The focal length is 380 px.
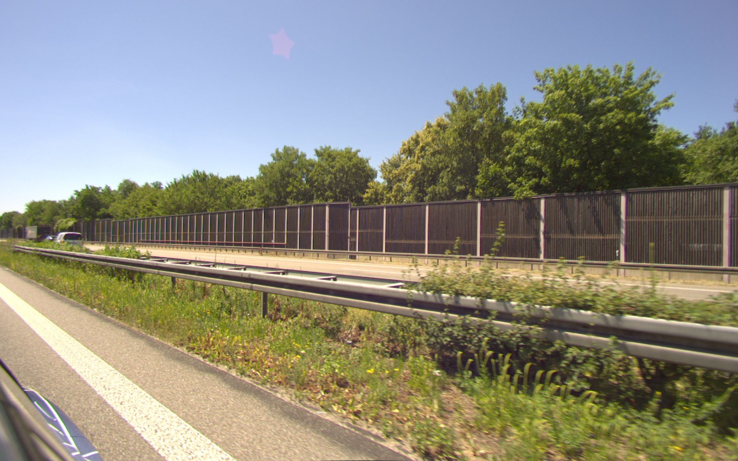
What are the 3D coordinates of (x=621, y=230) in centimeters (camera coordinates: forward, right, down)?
(2000, 1349, 6)

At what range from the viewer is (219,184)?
66.8m

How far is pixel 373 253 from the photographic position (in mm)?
28612

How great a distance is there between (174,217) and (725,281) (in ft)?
191

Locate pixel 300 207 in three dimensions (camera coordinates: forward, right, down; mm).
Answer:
(36521, -5957, -2005)

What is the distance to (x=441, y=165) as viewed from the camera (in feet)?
92.6

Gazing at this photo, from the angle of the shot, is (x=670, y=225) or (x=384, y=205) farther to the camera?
(x=384, y=205)

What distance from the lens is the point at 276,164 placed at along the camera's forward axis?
139ft

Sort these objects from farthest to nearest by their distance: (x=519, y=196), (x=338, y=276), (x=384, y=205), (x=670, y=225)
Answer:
(x=384, y=205), (x=519, y=196), (x=670, y=225), (x=338, y=276)

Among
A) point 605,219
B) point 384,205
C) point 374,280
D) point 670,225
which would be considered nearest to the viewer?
point 374,280

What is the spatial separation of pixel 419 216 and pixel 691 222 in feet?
50.5

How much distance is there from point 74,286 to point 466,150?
2343 cm

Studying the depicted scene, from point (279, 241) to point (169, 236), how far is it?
26999mm

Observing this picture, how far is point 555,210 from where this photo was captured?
22183mm

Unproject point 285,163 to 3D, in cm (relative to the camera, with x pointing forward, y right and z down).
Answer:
(4165, -842, -698)

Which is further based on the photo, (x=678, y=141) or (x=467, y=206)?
(x=467, y=206)

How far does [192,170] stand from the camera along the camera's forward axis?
214ft

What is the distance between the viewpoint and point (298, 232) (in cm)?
3666

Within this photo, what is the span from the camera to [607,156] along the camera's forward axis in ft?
69.5

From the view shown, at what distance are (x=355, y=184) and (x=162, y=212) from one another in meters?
37.4

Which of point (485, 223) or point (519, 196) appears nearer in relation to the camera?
point (519, 196)

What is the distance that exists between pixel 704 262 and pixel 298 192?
3167 centimetres

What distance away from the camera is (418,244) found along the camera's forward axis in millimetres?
28477
